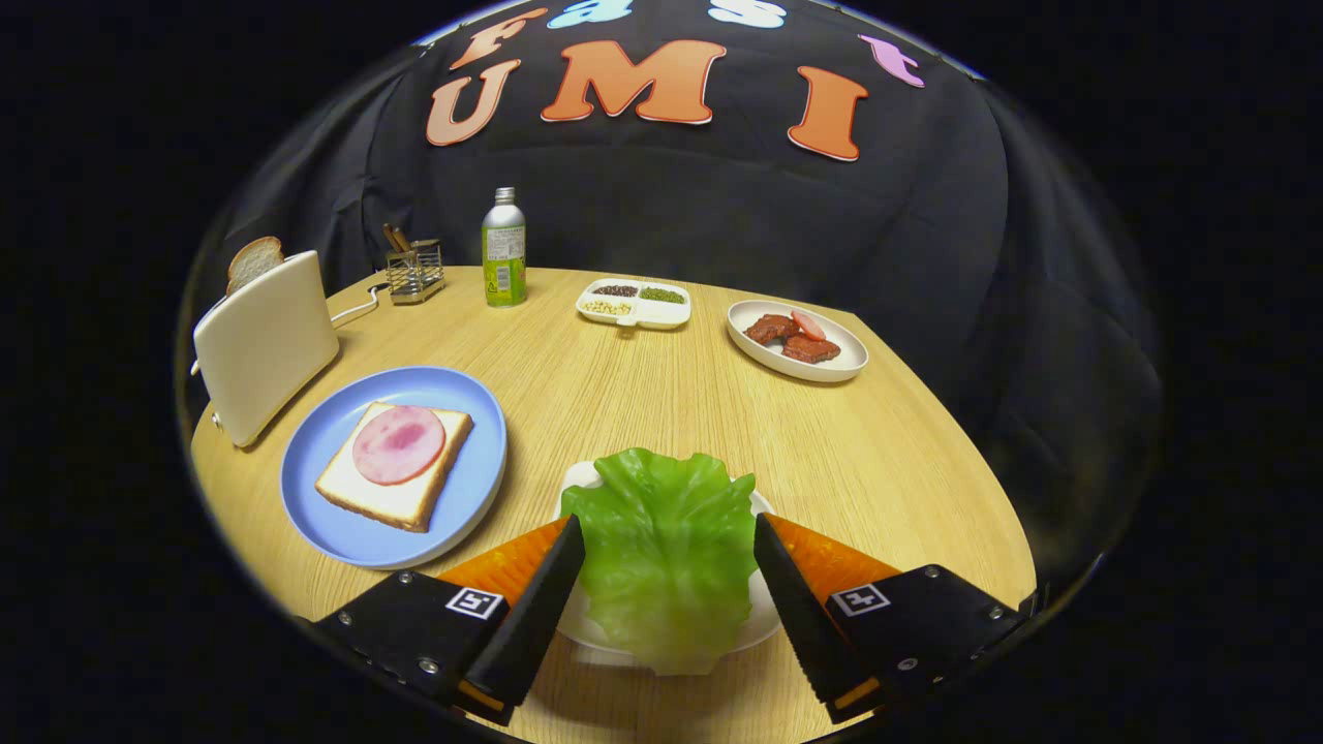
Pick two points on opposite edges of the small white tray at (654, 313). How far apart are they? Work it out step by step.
Physical span ~ 16.1 cm
Edges: (579, 297), (690, 309)
Span in pixels = sqrt((690 - 579)**2 + (309 - 297)**2) = 112 px
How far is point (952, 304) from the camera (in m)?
0.611
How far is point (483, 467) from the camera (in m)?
0.199
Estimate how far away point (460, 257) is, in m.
0.723
